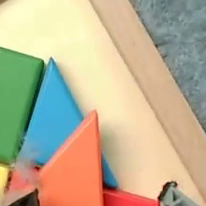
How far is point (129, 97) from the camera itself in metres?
0.15

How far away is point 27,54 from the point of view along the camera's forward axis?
0.14 meters

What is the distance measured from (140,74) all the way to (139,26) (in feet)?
0.05

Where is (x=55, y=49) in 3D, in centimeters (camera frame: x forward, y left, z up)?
(14.5, 1.6, 1.8)

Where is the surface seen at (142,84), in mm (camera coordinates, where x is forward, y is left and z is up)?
(140, -13, 6)

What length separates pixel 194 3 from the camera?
0.15 metres

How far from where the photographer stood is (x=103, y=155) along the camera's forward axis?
5.74 inches

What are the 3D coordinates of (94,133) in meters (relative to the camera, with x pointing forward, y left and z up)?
(0.126, 0.003, -0.009)

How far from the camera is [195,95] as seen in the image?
0.15m

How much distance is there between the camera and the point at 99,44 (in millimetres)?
145

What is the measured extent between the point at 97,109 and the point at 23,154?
1.17 inches

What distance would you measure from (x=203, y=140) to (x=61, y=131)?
4.7cm

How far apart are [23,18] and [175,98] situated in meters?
0.06

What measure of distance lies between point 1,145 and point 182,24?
2.89 inches

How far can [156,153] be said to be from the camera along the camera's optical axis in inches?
5.77

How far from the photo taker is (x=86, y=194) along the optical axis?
0.419 feet

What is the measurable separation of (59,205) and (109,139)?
1.17 inches

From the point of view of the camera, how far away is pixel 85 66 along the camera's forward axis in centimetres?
14.5

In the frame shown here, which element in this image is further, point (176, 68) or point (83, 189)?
point (176, 68)
